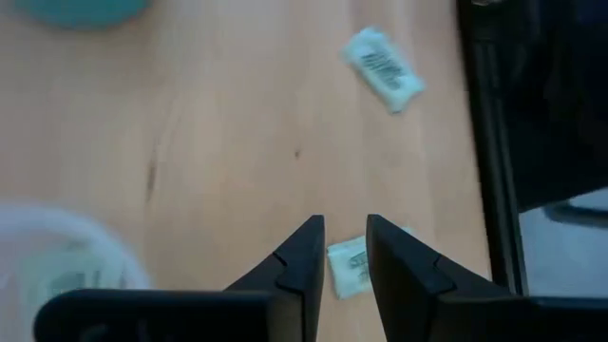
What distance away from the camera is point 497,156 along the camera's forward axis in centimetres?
23.7

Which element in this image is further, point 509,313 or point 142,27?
point 142,27

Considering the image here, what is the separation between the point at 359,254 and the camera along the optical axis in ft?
0.669

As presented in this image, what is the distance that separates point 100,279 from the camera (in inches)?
6.40

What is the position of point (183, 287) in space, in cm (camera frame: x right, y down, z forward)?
(-7.0, 6.4, 17.4)

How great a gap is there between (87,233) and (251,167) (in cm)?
9.5

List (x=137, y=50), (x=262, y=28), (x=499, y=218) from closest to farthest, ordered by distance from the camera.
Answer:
1. (x=137, y=50)
2. (x=262, y=28)
3. (x=499, y=218)

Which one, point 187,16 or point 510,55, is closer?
point 187,16

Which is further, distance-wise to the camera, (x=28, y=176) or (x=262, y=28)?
(x=262, y=28)

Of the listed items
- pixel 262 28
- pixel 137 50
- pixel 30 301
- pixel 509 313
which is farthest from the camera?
pixel 262 28

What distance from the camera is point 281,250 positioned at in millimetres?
76

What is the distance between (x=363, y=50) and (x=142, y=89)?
0.490 feet

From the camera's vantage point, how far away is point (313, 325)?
0.078m

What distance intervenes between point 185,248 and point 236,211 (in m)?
0.035

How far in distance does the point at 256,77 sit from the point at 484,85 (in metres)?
0.178

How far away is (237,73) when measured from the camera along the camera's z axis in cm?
19.7

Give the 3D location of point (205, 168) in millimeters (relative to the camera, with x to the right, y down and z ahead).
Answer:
(-61, -4, 186)

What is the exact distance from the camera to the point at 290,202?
19.7 centimetres

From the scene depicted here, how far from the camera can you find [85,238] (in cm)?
16.4

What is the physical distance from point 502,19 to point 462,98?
0.229ft

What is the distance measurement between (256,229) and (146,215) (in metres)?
0.063

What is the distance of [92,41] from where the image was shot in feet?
0.582

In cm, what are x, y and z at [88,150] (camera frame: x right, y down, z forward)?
(-12.2, -1.3, 17.0)
